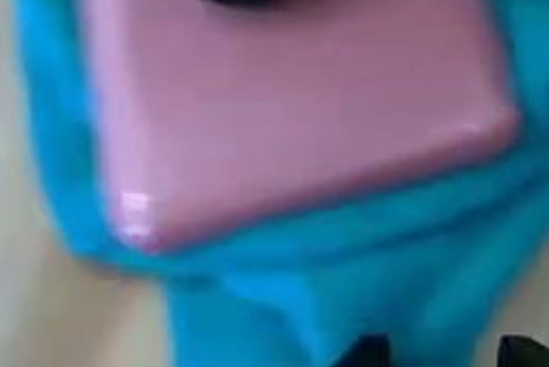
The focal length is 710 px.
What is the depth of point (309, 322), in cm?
12.6
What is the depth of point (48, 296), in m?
0.140
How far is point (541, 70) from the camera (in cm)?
13.0
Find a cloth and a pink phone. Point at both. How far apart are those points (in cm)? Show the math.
Cloth: at (398, 266), depth: about 12.9 cm
Pink phone: at (281, 107), depth: about 13.0 cm
Gap in the image plane: about 3.6 cm
Depth gap = 13.0 - 12.9 = 0.1 cm
Distance = sqrt(gap in the image plane^2 + depth gap^2) = sqrt(3.6^2 + 0.1^2) = 3.6 cm
